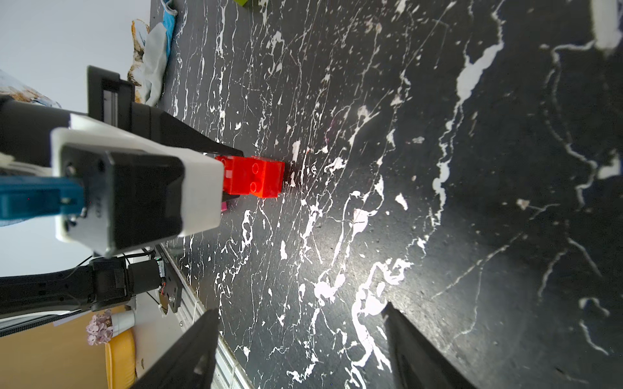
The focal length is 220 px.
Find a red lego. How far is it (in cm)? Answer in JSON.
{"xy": [254, 174], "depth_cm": 19.9}
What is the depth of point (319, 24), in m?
0.20
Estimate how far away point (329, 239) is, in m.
0.20
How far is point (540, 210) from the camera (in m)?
0.11
